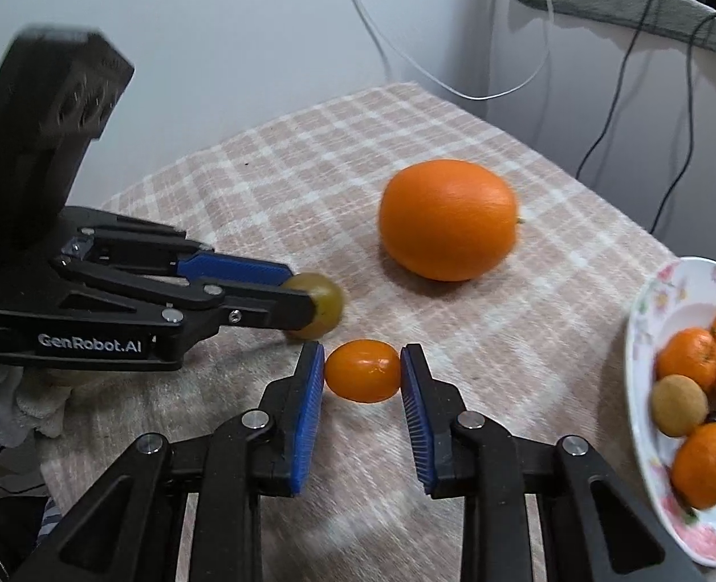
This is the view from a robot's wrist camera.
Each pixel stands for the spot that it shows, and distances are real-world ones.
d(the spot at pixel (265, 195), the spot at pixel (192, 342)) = 17.0 cm
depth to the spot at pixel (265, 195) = 25.0 cm
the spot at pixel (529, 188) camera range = 22.8 cm
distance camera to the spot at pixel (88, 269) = 9.7 cm
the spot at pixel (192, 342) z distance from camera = 10.5 cm
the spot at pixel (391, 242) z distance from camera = 17.8 cm
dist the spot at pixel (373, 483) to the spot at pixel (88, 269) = 13.6 cm
